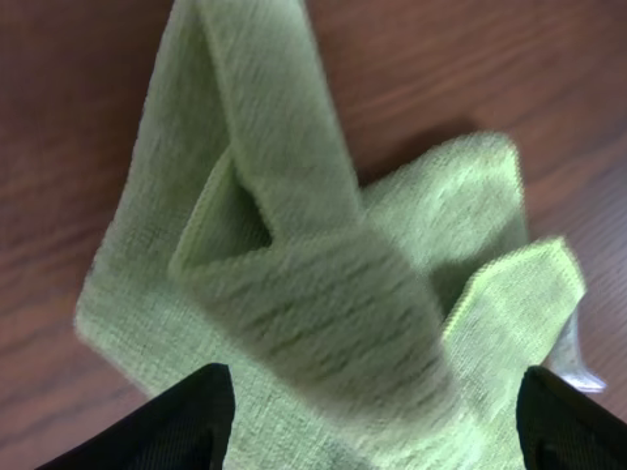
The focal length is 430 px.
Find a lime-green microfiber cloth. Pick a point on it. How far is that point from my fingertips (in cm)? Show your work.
Where the fingertips would meet: at (367, 385), depth ≈ 9.5 cm
Lime-green microfiber cloth: at (375, 300), depth ≈ 11.2 cm
Forward = object depth - fingertip depth = 11.2 - 9.5 = 1.7 cm
Right of the fingertips ≈ 0.2 cm
Down from the fingertips ≈ -1.6 cm
Total distance = sqrt(forward^2 + right^2 + down^2) = sqrt(1.7^2 + 0.2^2 + (-1.6)^2) = 2.3 cm
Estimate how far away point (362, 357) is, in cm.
11.0
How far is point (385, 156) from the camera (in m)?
0.189
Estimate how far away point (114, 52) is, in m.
0.155
